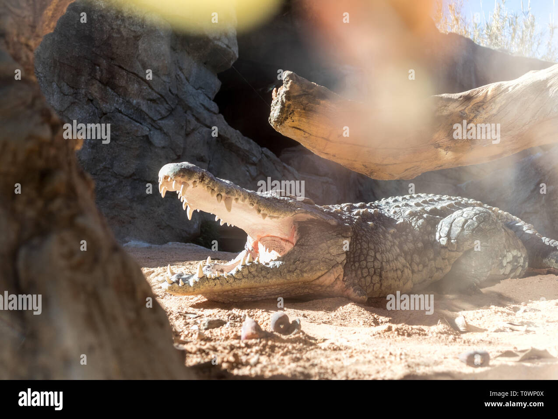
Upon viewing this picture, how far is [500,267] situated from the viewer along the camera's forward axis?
3991 millimetres

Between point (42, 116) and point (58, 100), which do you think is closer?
point (42, 116)

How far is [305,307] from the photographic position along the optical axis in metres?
3.00

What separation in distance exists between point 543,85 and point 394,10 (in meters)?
9.05

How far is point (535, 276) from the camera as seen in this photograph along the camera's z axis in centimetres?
421

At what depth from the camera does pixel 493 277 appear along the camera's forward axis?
161 inches

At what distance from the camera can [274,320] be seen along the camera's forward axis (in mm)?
2051

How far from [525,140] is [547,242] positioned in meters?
1.81

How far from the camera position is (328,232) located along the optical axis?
11.1ft

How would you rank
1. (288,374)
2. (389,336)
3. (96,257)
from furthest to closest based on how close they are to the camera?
(389,336), (288,374), (96,257)

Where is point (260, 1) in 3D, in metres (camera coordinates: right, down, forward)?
(-0.47, -5.26, 9.40)

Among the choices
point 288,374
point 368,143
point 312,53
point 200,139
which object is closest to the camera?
point 288,374

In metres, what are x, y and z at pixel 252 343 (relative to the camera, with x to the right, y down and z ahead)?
(-0.12, 0.60, 1.66)

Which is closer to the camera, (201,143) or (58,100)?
(58,100)

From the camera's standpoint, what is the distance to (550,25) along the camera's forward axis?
12.1 meters

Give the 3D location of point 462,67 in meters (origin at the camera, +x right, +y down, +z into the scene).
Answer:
(5.60, -4.32, 11.31)

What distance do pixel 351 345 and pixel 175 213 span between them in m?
5.61

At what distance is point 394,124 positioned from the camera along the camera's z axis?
337cm

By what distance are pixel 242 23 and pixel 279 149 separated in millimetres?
3698

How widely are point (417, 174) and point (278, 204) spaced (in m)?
1.78

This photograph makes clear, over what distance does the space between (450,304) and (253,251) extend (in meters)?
1.85

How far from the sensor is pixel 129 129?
653cm

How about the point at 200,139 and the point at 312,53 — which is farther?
the point at 312,53
